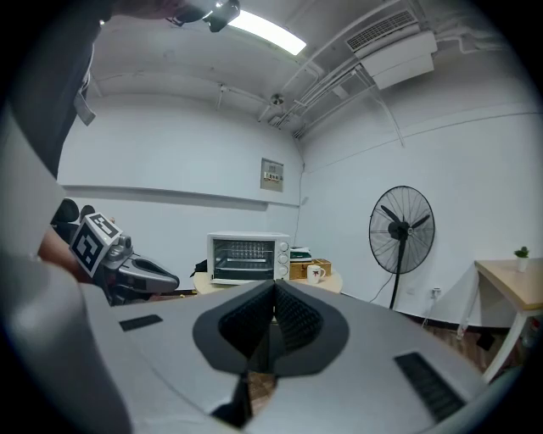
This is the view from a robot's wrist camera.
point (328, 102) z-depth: 5.8 feet
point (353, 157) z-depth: 5.3 feet
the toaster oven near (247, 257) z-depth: 2.8 feet
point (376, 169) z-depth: 4.4 feet
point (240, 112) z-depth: 6.3 feet
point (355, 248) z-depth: 5.1 feet
